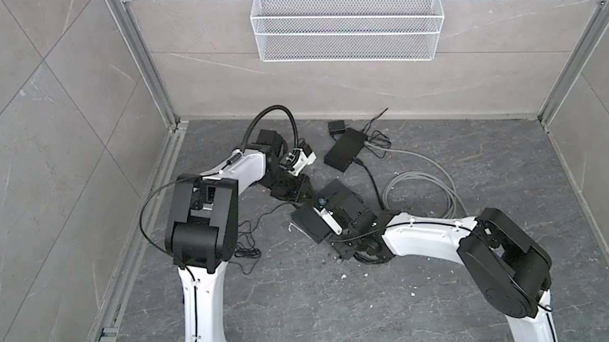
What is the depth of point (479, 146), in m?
1.17
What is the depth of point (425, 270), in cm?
92.0
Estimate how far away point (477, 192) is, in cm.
106.3
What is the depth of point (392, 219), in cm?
70.9
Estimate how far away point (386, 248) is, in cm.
70.2
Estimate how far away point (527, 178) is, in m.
1.10
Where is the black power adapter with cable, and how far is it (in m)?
(336, 127), 1.218 m
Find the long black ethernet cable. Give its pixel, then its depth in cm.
(355, 158), 111.6 cm
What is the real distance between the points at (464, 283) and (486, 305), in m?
0.06
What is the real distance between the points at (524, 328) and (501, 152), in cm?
66.8
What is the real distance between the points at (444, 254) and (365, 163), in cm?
53.8
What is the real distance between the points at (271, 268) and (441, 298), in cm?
39.4
